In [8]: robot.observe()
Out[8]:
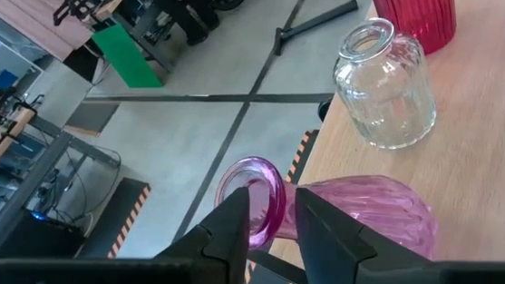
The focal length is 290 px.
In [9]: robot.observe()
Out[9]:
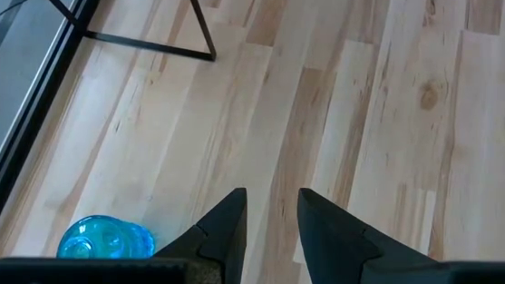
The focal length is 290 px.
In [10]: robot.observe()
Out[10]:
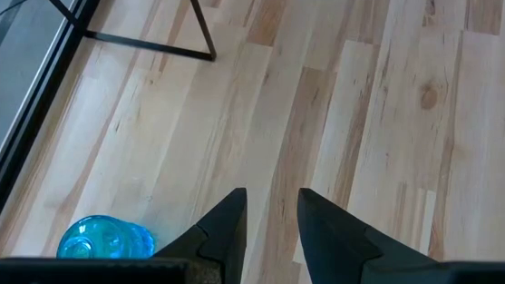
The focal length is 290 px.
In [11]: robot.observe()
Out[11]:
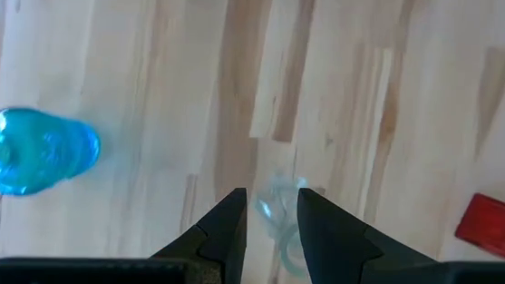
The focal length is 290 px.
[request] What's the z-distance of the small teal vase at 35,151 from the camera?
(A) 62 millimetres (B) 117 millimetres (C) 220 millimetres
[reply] C
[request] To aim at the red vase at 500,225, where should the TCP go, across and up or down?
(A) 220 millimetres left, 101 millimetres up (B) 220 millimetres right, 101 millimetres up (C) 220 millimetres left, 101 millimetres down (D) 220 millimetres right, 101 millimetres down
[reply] D
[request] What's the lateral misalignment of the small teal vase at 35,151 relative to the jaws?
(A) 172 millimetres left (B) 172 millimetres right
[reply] A
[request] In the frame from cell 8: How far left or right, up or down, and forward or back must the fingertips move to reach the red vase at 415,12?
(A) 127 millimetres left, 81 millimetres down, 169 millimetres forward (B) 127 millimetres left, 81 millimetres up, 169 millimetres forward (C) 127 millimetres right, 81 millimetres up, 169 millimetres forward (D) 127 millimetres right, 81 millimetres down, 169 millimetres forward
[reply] C
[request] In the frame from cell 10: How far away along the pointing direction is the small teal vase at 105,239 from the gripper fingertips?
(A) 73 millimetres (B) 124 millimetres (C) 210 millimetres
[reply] B
